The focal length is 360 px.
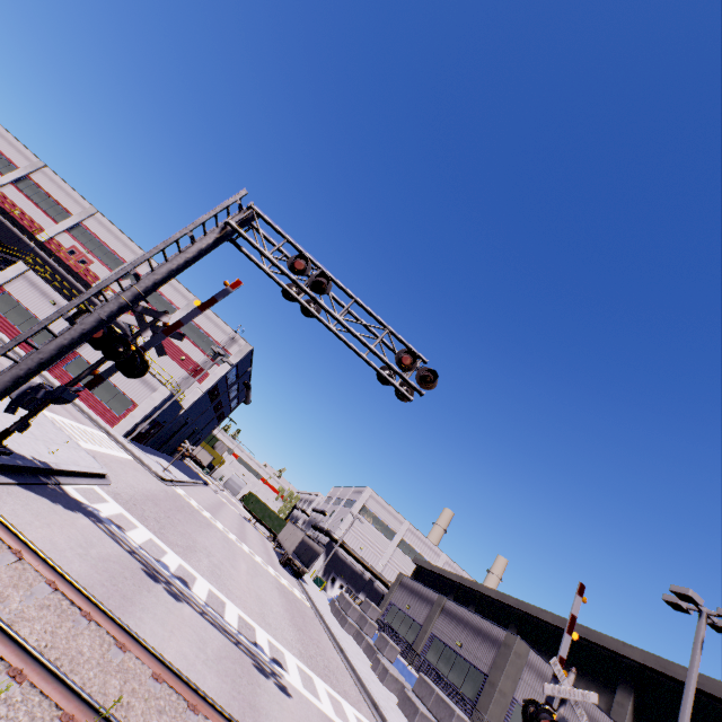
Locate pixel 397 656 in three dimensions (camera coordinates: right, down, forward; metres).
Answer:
(2.52, 20.28, 24.81)

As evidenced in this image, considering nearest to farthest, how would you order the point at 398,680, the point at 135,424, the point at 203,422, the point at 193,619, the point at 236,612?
the point at 193,619, the point at 236,612, the point at 398,680, the point at 135,424, the point at 203,422

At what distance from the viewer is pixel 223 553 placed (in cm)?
2084

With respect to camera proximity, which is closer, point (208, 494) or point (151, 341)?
point (151, 341)

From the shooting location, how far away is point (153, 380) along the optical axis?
102 feet

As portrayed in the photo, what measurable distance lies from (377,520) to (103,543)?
51926 mm

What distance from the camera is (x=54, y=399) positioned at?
940cm

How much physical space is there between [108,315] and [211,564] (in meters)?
12.8

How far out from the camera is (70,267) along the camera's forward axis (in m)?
36.4

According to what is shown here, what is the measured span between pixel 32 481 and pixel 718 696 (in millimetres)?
30844

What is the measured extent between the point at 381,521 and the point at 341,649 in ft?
120

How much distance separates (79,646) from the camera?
5383 millimetres

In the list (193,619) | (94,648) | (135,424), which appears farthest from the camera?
(135,424)

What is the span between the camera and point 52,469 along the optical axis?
10.7m

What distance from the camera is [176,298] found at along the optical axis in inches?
1650

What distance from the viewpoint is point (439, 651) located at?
2453 cm

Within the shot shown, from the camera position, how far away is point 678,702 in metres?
19.7

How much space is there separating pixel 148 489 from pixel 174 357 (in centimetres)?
2253

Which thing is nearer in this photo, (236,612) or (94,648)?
(94,648)

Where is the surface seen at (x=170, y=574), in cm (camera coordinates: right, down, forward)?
(-603, 678, 1145)

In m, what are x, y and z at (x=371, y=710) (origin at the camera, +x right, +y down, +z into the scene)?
(0.45, 14.80, 15.30)

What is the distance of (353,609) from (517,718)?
14531 millimetres
